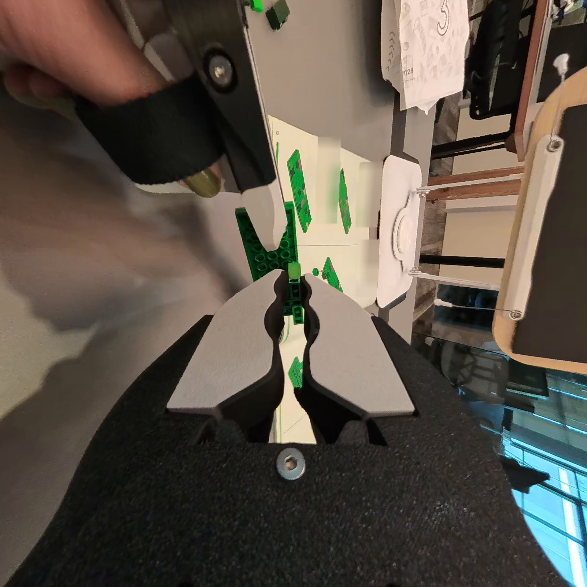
Distance of the spot at [216, 192] from the lens?
10.5cm
the spot at [510, 209] vs the spot at [344, 337], which is further away
the spot at [510, 209]
what is distance of the spot at [96, 71] to the camera
6.3cm
